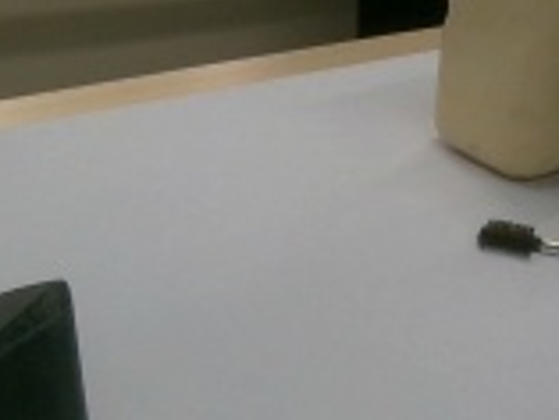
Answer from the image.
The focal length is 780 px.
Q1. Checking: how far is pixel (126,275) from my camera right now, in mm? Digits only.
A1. 330

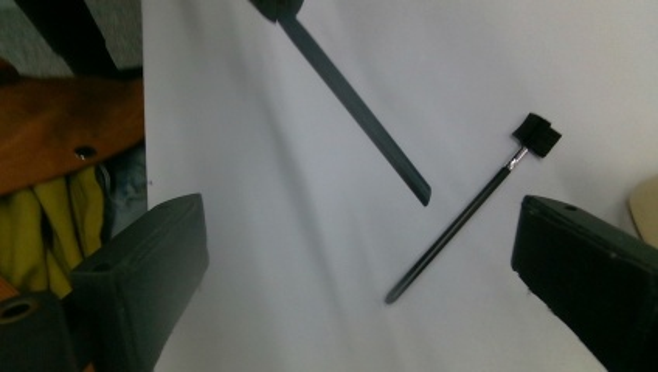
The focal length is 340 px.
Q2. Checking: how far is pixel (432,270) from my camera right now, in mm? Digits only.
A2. 195

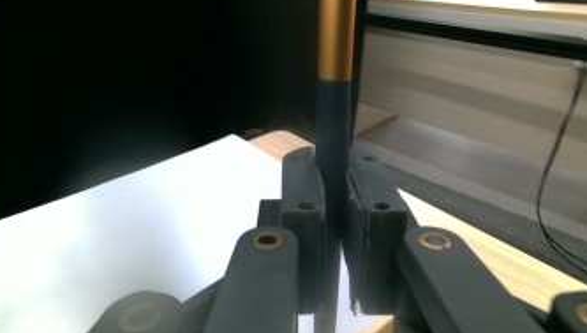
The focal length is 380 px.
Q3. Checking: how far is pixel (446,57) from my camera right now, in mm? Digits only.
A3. 1405

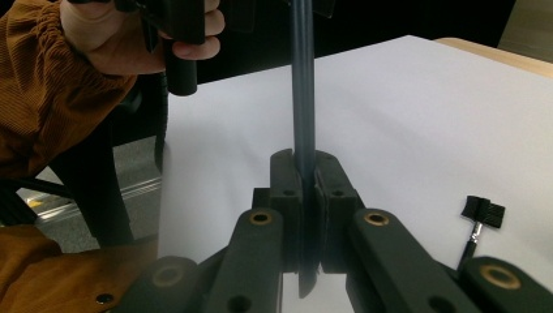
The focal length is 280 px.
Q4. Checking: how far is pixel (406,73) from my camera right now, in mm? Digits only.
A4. 433

